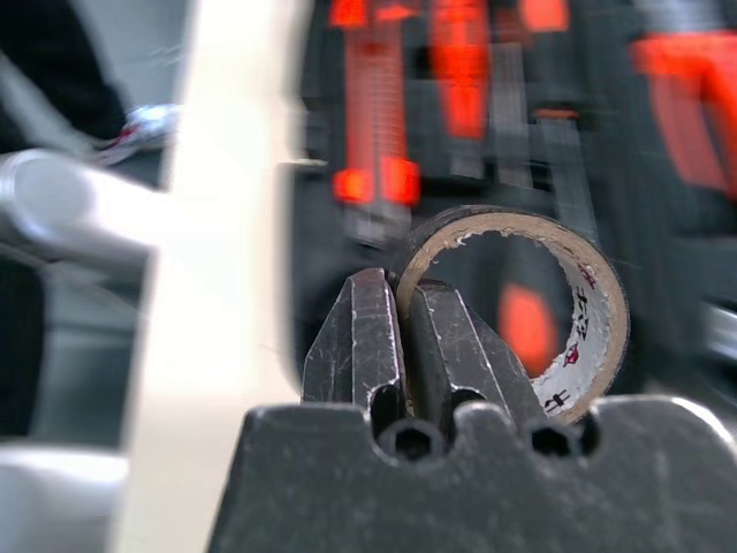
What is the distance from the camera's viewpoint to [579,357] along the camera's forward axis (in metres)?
0.10

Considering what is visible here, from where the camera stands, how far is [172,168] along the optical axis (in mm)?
221

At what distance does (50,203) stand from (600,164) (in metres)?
0.43

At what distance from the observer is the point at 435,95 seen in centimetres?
20.8

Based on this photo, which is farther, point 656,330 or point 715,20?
point 715,20

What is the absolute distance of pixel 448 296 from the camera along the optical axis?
0.265 ft

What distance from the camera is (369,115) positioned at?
20.4 centimetres

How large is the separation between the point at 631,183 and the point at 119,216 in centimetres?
40.8

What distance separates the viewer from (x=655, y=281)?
170 mm

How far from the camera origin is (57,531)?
12.37 inches

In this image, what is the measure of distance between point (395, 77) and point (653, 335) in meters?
0.15

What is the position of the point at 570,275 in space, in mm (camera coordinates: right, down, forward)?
(48, 1, 104)

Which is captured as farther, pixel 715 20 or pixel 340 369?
pixel 715 20

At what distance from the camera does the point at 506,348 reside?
6.8 cm

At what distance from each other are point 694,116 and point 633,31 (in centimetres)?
5.1

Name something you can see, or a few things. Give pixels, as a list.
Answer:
- tape roll [571,294]

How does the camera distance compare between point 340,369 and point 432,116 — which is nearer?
point 340,369

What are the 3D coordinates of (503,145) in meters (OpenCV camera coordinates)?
(0.062, -0.056, 0.199)
